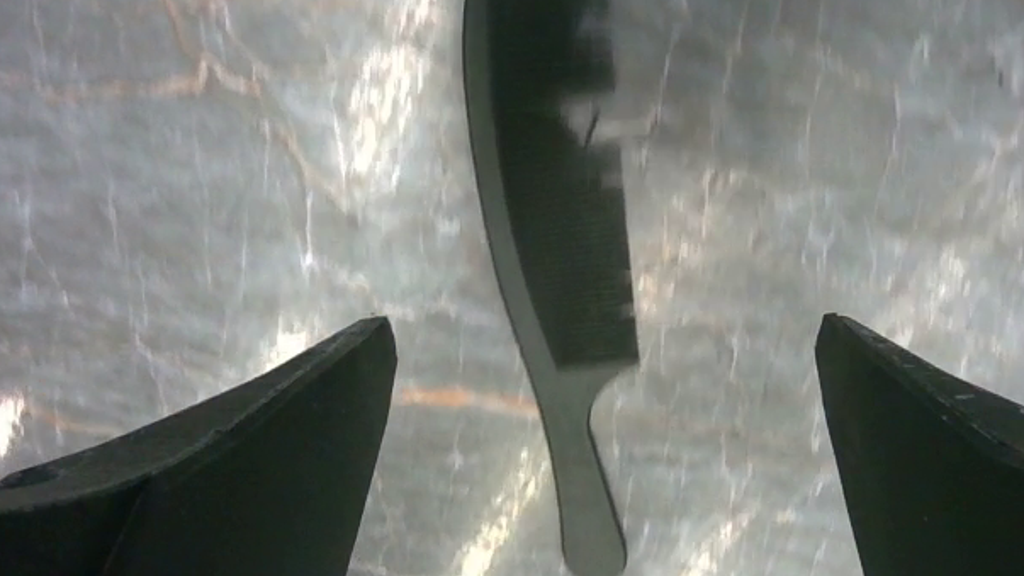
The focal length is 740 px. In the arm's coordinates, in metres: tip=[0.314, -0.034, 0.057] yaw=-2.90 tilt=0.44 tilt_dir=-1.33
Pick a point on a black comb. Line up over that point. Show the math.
Black comb: pixel (535, 4)
Where the gripper would land: (606, 237)
Gap right in the picture ≈ -0.015 m
Gap up in the picture ≈ 0.058 m
Picture right, in the arm's axes = (cos(yaw), sin(yaw)) = (cos(-2.90), sin(-2.90)) = (-0.971, -0.239)
Picture up, in the arm's axes = (-sin(yaw), cos(yaw)) = (0.239, -0.971)
Move = gap right * picture right + gap up * picture up = -0.015 * (-0.971, -0.239) + 0.058 * (0.239, -0.971) = (0.028, -0.053) m
Goal = tip + move = (0.314, -0.034) + (0.028, -0.053) = (0.342, -0.087) m
Length of the move = sqrt(0.028^2 + (-0.053)^2) = 0.060 m
Lined up already (within 0.02 m)? 0.060 >= 0.02, so no
